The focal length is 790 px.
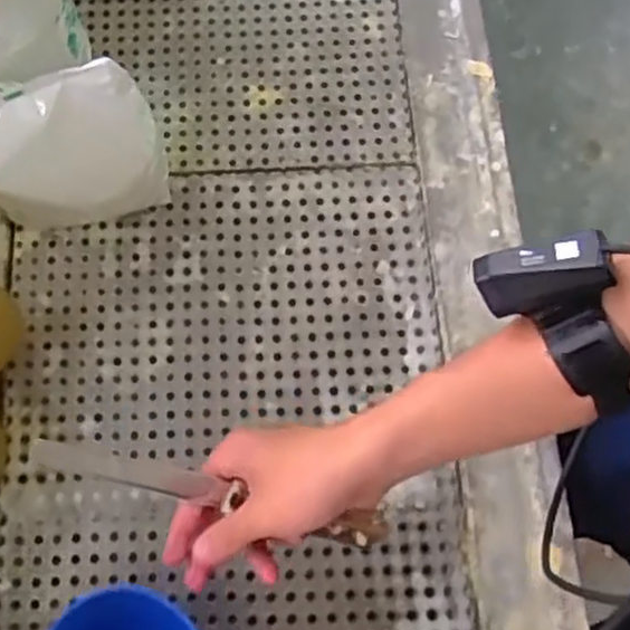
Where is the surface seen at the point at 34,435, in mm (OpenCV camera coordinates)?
(-245, 103, 699)

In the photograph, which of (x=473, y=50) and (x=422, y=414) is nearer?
(x=422, y=414)

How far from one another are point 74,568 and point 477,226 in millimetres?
466

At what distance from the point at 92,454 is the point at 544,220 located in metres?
1.26

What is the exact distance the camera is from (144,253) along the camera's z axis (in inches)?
29.09

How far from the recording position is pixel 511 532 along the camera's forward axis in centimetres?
71.8

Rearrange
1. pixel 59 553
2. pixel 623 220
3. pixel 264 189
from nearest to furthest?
pixel 59 553 → pixel 264 189 → pixel 623 220

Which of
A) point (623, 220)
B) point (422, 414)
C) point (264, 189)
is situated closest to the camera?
point (422, 414)

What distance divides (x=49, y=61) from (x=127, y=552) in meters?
0.42

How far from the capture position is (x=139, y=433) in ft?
2.33

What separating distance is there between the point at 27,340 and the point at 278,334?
8.97 inches

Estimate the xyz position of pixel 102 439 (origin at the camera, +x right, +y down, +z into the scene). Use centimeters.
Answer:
(-18.6, 10.6, 70.6)

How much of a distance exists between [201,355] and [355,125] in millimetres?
270

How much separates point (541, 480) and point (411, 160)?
30.4cm

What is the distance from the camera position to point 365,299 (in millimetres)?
746

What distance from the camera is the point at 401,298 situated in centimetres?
74.9

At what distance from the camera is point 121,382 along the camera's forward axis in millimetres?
717

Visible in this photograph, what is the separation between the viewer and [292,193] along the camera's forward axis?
0.76 metres

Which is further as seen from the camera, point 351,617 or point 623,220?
point 623,220

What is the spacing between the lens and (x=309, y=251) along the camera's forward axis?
29.59 inches

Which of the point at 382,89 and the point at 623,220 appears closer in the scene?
the point at 382,89

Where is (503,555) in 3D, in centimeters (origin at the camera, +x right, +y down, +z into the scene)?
(15.0, 19.0, 71.5)

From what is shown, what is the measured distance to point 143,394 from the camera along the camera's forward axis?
71.7 cm
